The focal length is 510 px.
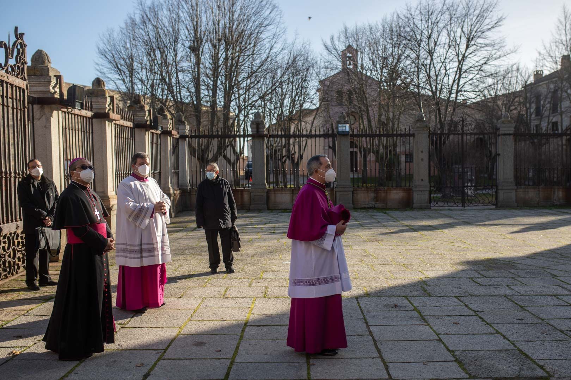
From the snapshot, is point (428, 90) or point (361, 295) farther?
point (428, 90)

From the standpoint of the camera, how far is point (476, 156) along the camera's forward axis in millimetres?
17781

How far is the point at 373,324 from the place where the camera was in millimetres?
4914

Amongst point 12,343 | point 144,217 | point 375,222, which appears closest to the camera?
point 12,343

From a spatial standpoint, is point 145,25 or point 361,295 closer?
point 361,295

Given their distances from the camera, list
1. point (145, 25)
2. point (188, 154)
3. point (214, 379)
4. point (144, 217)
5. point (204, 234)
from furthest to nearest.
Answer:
point (145, 25)
point (188, 154)
point (204, 234)
point (144, 217)
point (214, 379)

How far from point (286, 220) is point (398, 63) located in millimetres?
14620

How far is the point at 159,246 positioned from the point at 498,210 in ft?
43.4

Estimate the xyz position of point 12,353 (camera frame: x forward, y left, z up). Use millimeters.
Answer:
(4168, 2239, -1346)

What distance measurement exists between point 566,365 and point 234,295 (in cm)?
354

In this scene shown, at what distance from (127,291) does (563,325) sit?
14.4ft

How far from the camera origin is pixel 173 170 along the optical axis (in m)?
15.9

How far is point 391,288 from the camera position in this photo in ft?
20.8

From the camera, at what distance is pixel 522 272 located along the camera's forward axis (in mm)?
7168

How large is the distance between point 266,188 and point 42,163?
29.9ft

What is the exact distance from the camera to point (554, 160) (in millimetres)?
17875

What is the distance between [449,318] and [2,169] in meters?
5.80

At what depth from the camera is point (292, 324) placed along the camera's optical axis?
4.18 metres

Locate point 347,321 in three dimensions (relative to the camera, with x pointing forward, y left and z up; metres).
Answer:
(5.02, -0.61, -1.30)

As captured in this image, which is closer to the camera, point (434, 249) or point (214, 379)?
point (214, 379)

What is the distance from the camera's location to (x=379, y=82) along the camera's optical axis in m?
26.1

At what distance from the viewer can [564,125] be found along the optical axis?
39.6m

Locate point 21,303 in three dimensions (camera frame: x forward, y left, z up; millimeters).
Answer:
(5727, 2973, -1277)
